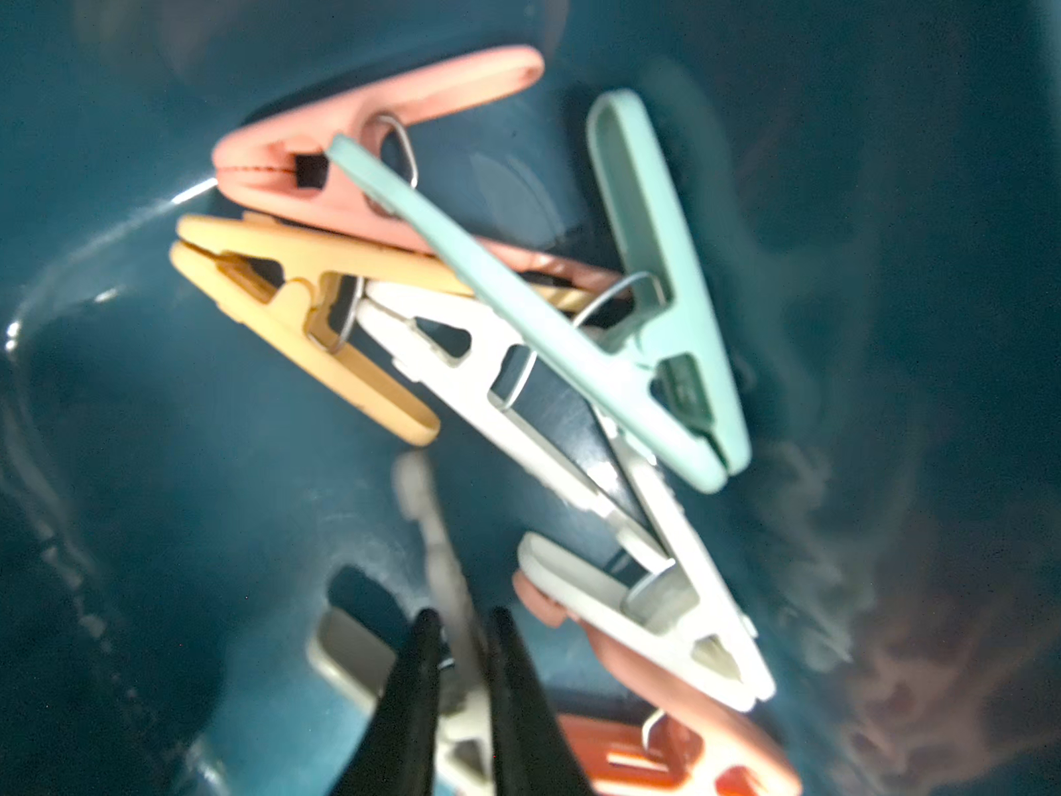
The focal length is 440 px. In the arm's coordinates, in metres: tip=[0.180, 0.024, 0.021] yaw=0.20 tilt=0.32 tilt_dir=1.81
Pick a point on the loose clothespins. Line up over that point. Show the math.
Loose clothespins: pixel (492, 371)
Going straight down, the gripper lands at: (468, 639)
Error right in the image ≈ 0.004 m
Error up in the image ≈ 0.054 m
Image right, in the arm's axes = (cos(yaw), sin(yaw)) = (cos(0.20), sin(0.20)) = (0.980, 0.199)
Image up, in the arm's axes = (-sin(yaw), cos(yaw)) = (-0.199, 0.980)
Move = error right · image right + error up · image up = 0.004 · (0.980, 0.199) + 0.054 · (-0.199, 0.980) = (-0.007, 0.054) m
Target = tip + move = (0.180, 0.024) + (-0.007, 0.054) = (0.173, 0.078) m
Distance to move = √((-0.007)² + 0.054²) = 0.054 m
Lined up to begin with (within 0.02 m)? 0.054 ≥ 0.02, so no
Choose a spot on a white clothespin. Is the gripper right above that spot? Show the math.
White clothespin: pixel (432, 523)
Going straight down, the gripper lands at: (468, 639)
Error right in the image ≈ -0.009 m
Error up in the image ≈ 0.021 m
Image right, in the arm's axes = (cos(yaw), sin(yaw)) = (cos(0.20), sin(0.20)) = (0.980, 0.199)
Image up, in the arm's axes = (-sin(yaw), cos(yaw)) = (-0.199, 0.980)
Move = error right · image right + error up · image up = -0.009 · (0.980, 0.199) + 0.021 · (-0.199, 0.980) = (-0.013, 0.019) m
Target = tip + move = (0.180, 0.024) + (-0.013, 0.019) = (0.167, 0.043) m
Distance to move = √((-0.013)² + 0.019²) = 0.023 m
Lined up (within 0.02 m)? 0.023 ≥ 0.02, so no
